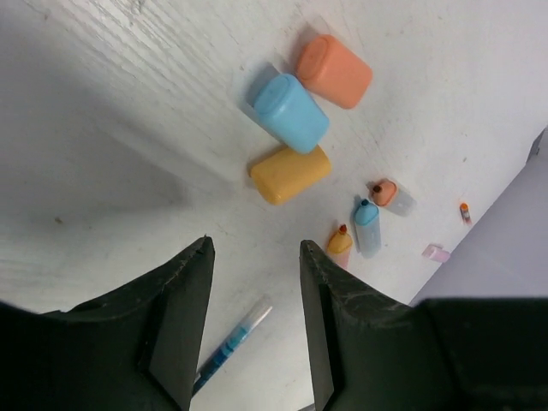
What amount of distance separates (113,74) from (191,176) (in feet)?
0.183

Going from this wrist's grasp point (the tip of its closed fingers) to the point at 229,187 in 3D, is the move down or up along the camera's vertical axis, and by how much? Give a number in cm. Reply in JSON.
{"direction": "up", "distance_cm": 2.7}

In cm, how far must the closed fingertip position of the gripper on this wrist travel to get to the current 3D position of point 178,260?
4.3

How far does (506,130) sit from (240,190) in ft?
1.425

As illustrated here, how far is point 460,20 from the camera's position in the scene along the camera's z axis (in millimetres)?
219

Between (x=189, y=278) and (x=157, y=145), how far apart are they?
5.7 centimetres

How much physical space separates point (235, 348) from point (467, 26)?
0.958 ft

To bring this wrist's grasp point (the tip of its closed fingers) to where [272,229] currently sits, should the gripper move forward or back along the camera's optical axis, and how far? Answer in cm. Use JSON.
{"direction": "forward", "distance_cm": 7.3}

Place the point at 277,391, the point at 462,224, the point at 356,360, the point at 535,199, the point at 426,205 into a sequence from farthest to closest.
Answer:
the point at 535,199, the point at 462,224, the point at 277,391, the point at 426,205, the point at 356,360

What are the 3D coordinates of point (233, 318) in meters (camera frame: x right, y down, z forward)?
(-0.027, 0.085, 0.260)

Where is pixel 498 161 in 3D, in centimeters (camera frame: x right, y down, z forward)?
(36.1, -7.4, 52.0)

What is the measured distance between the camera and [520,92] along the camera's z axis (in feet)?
1.275

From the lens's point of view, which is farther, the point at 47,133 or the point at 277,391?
the point at 277,391

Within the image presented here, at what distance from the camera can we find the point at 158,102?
12.4cm

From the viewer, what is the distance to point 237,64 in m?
0.135

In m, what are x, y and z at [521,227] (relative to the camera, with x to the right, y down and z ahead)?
(0.544, 0.040, 0.713)

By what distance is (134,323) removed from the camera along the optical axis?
0.217ft

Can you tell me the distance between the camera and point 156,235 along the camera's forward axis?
16.0 centimetres

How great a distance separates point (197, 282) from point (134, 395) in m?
0.051

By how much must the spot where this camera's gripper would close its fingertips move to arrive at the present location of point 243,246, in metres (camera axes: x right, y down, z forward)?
(-0.010, 0.007, 0.062)

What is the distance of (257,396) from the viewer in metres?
0.420

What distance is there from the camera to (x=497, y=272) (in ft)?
2.335

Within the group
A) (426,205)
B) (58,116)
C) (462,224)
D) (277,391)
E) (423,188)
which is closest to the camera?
(58,116)

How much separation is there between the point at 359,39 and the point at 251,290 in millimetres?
178

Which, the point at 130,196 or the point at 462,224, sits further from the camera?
the point at 462,224

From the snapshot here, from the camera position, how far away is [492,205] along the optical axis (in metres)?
0.748
